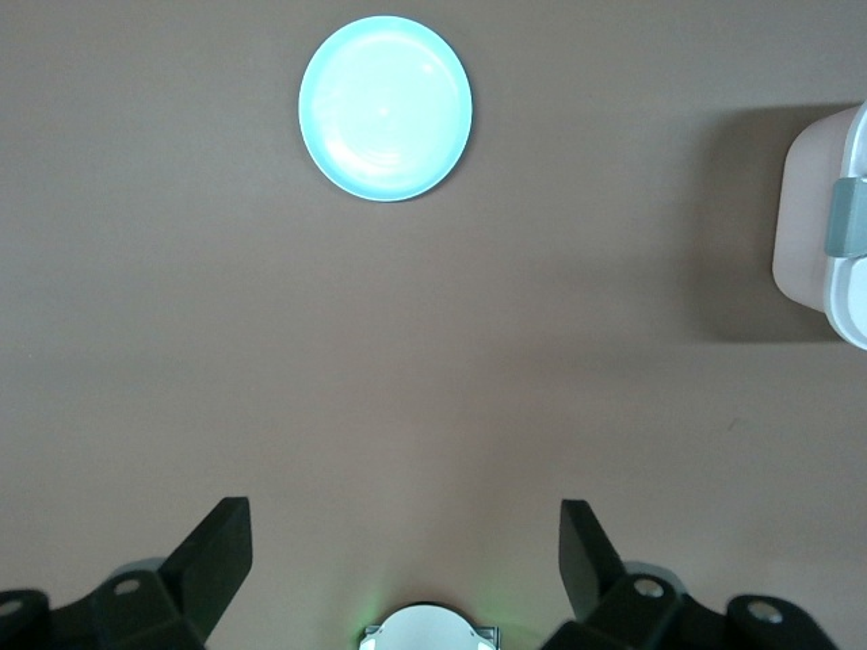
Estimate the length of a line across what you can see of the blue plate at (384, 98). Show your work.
Real size ~ 18.4 cm
Opposite edges: (300, 109), (472, 109)
Size in pixels = 472 - 300 = 172 px
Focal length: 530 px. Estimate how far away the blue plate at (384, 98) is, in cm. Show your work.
Distance = focal length * real size / size in pixels = 530 * 18.4 / 172 = 56.7 cm
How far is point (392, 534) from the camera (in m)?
0.69
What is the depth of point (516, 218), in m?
0.59
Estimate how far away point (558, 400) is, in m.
0.64
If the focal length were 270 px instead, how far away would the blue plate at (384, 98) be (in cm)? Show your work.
Distance = focal length * real size / size in pixels = 270 * 18.4 / 172 = 28.9 cm
